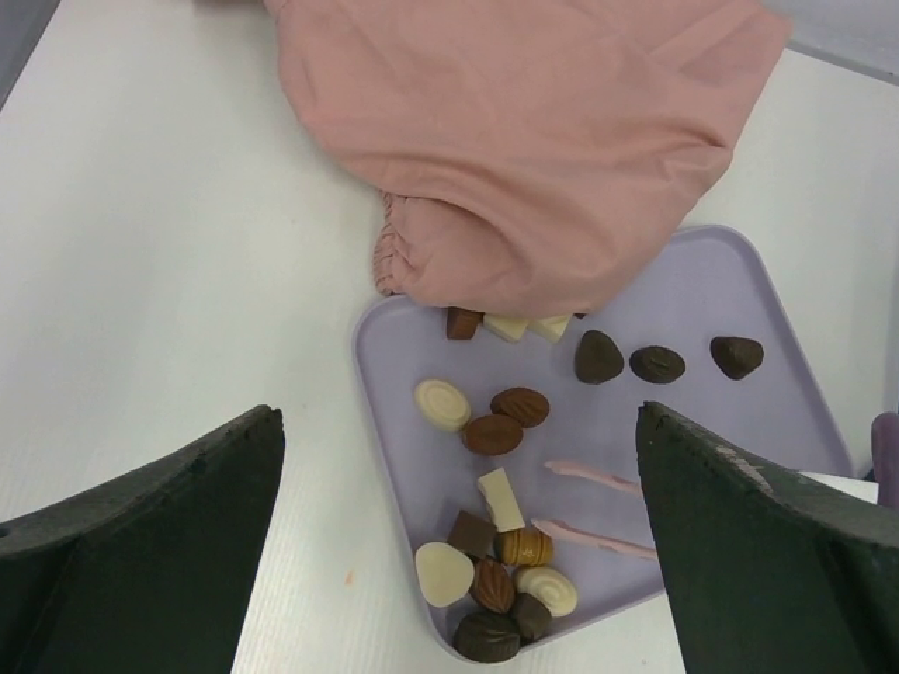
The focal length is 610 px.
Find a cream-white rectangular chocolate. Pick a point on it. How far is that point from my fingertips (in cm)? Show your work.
Where the fingertips would meet: pixel (458, 414), depth ≈ 14.9 cm
Cream-white rectangular chocolate: pixel (495, 490), depth ≈ 35.3 cm
Ahead = object depth − fingertip depth = 35.3 − 14.9 = 20.4 cm
Right of the fingertips ≈ 1.9 cm
Down from the fingertips ≈ 7.0 cm
Straight-line distance = √(ahead² + right² + down²) = √(20.4² + 1.9² + 7.0²) = 21.7 cm
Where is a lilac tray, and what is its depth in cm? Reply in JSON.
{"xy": [698, 298], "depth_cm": 43.8}
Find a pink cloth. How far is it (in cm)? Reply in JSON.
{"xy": [537, 118], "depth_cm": 40.8}
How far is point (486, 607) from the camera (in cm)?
33.5
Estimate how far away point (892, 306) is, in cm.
47.4
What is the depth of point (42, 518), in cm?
8.2
